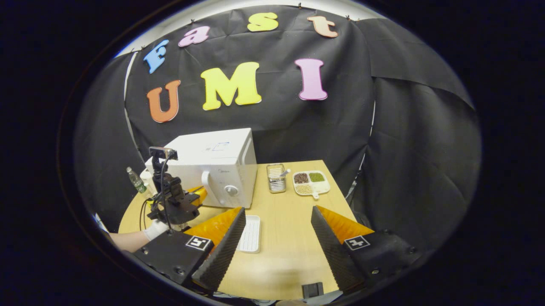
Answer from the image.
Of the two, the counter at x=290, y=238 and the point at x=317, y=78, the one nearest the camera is the counter at x=290, y=238.
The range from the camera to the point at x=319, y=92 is 673 mm.
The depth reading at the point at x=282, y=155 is 872 mm.
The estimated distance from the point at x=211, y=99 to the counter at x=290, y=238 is 870 mm.
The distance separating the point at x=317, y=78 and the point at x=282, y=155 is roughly 588 mm.
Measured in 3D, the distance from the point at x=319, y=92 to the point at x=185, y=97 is 825 mm.
